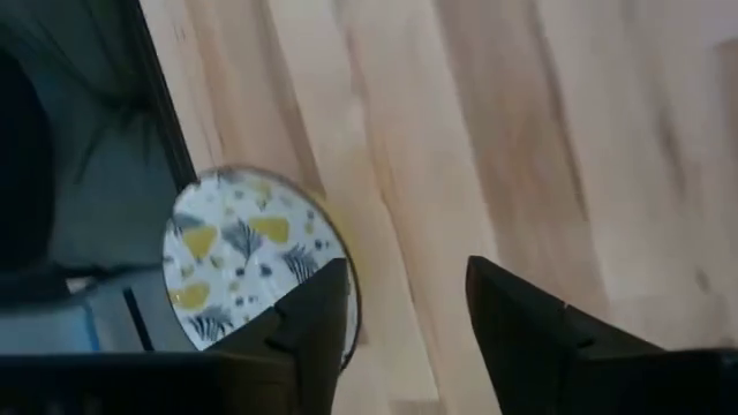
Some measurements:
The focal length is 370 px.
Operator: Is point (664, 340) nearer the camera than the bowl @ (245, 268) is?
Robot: Yes.
